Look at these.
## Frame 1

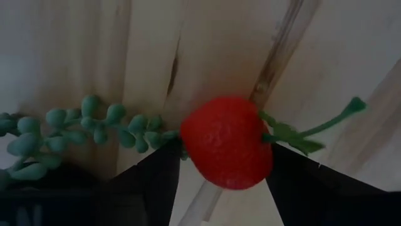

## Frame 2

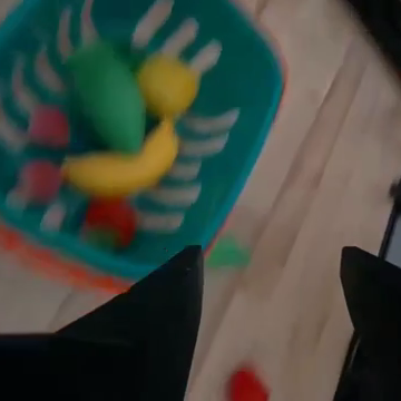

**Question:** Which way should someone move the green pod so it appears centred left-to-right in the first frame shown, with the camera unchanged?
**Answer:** Right.

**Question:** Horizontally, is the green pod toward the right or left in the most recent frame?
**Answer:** Left.

